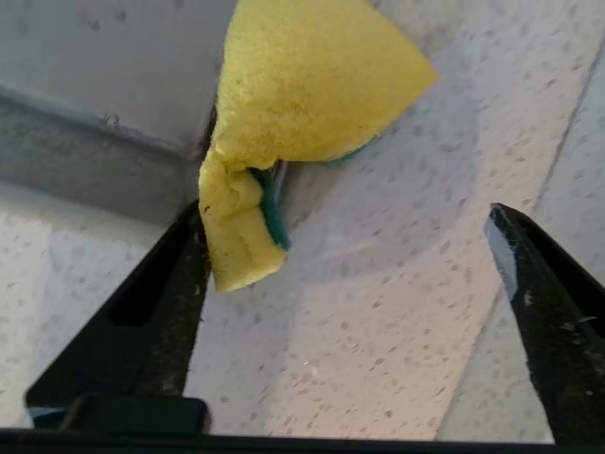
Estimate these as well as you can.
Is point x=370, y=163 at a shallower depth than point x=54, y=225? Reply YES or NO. NO
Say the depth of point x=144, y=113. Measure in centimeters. 13.2cm
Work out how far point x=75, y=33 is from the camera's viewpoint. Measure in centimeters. 12.4cm
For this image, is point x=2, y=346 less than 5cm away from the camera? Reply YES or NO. NO
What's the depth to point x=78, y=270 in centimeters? 12.6cm
